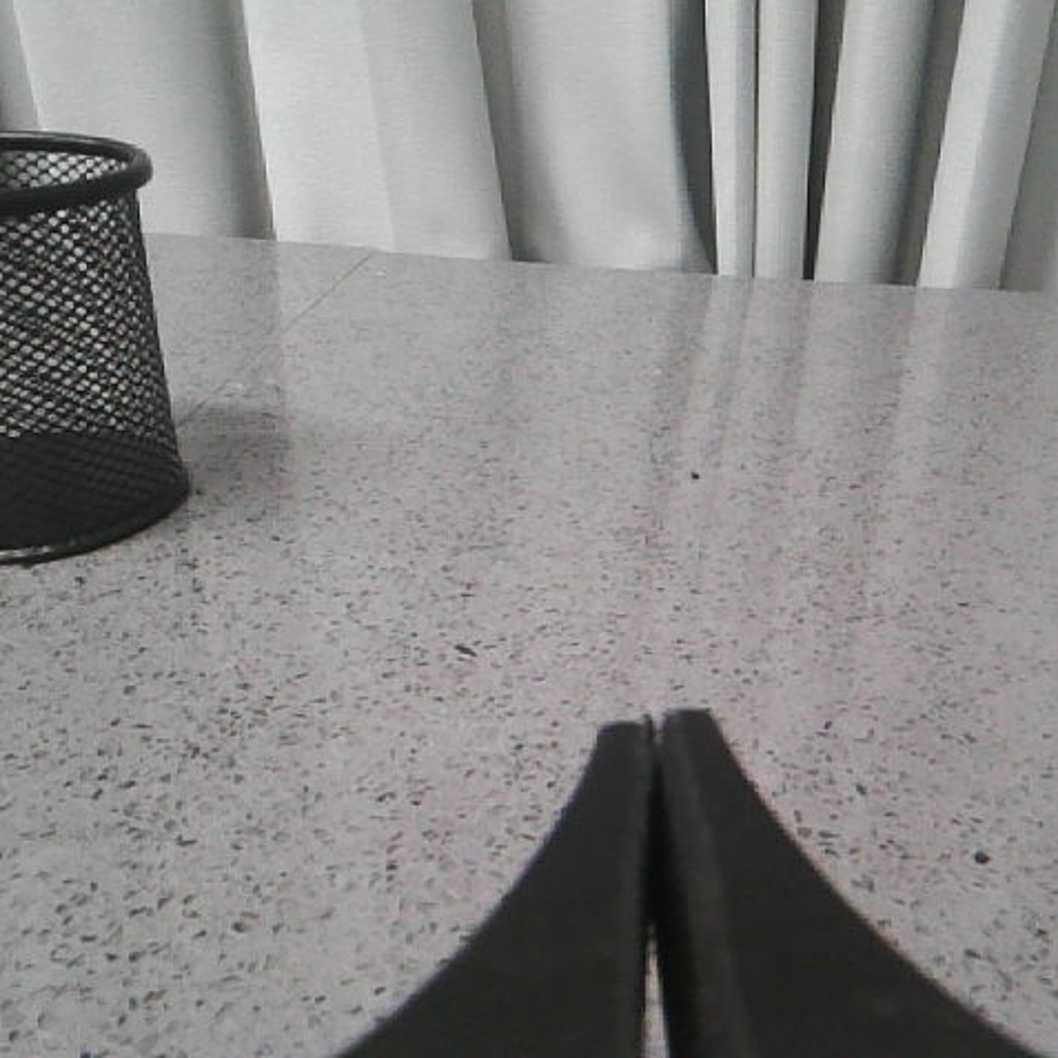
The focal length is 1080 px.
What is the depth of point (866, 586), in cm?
30.6
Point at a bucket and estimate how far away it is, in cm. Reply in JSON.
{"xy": [41, 349], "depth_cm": 27.3}
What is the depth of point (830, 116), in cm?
59.6
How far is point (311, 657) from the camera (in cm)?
26.3
